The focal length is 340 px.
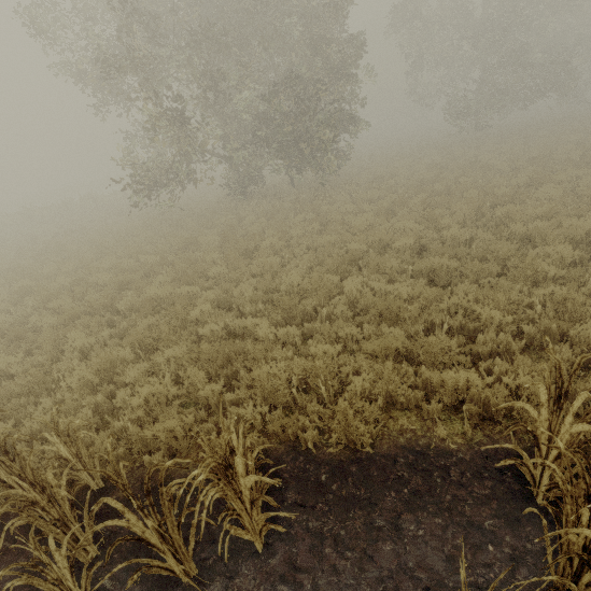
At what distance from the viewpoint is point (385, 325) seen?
6288 mm

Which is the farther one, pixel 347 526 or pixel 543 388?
pixel 347 526

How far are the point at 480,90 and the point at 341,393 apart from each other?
1241 inches

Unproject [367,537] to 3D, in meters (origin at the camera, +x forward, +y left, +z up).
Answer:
(3.49, -0.74, -2.51)

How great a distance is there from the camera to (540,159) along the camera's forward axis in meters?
16.0

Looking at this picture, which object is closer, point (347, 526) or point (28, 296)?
point (347, 526)

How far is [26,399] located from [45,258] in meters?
12.3

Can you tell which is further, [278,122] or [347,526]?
[278,122]

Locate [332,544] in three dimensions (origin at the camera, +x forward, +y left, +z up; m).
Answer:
(3.49, -0.38, -2.58)

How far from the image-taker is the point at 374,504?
378 centimetres

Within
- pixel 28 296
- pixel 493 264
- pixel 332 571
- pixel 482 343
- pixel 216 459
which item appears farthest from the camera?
pixel 28 296

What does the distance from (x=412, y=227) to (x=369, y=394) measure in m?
7.29

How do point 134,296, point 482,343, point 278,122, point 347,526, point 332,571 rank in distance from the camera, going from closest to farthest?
point 332,571
point 347,526
point 482,343
point 134,296
point 278,122

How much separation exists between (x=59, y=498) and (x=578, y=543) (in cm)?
433

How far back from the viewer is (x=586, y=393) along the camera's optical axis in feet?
8.53

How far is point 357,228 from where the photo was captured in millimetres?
11396

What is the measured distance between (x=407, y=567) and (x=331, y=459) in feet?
4.60

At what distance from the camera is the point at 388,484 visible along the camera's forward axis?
3.95 m

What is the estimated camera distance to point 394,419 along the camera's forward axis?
4.77 meters

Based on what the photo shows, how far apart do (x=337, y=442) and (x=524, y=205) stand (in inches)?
429

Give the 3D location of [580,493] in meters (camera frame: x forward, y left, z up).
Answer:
(2.86, -2.39, -1.67)

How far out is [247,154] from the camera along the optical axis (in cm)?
1783

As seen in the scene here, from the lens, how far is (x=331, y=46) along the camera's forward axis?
16.3 metres
